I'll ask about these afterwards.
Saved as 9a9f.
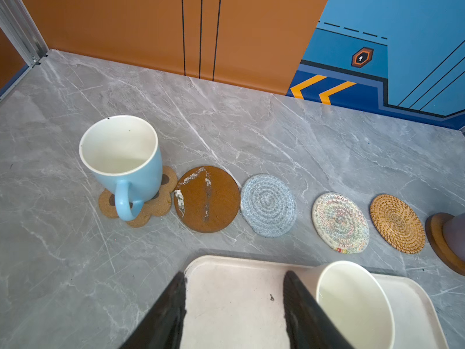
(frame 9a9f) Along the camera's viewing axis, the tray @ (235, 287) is 27.5 cm out.
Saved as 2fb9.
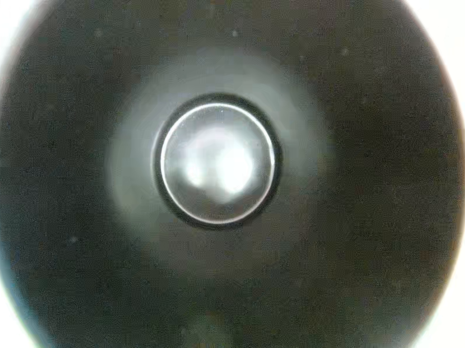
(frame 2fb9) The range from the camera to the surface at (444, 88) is 5.4 cm.
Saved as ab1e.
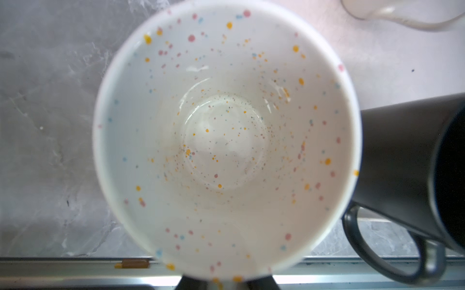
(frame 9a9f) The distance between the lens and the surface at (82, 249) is 27.0 cm.
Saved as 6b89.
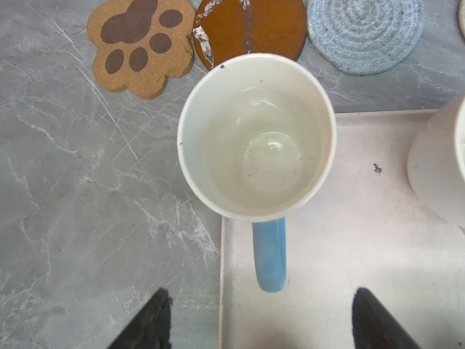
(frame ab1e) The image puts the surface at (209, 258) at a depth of 5.8 cm.
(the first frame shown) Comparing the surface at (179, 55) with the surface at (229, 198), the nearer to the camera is the surface at (229, 198).
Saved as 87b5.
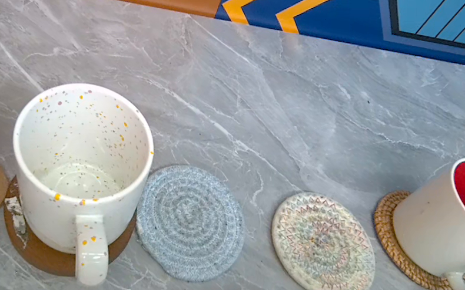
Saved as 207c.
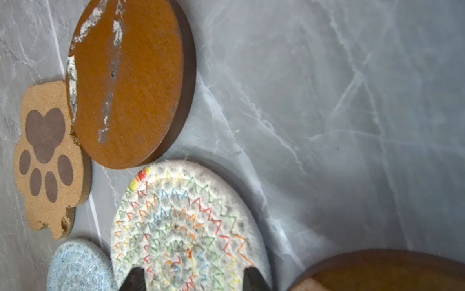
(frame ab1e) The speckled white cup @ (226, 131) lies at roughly 14.1 cm from the camera.
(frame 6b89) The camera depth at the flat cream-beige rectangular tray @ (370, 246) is 21.7 cm.
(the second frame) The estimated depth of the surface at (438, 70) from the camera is 5.5 cm.
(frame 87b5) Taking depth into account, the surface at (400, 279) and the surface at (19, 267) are 35.8 cm apart.
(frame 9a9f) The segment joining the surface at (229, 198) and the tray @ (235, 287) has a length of 12.3 cm.
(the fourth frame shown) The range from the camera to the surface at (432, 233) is 20.6 cm.
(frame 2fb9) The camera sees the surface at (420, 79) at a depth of 5.7 cm.
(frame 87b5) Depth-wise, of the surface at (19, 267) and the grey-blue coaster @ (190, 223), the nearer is the surface at (19, 267).
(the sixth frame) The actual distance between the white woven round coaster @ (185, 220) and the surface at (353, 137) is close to 8.6 cm.
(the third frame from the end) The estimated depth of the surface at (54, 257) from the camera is 28.7 cm.
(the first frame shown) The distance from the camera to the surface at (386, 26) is 39.5 cm.
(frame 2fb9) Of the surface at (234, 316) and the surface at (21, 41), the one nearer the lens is the surface at (21, 41).
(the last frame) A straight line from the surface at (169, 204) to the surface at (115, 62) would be 8.6 cm long.
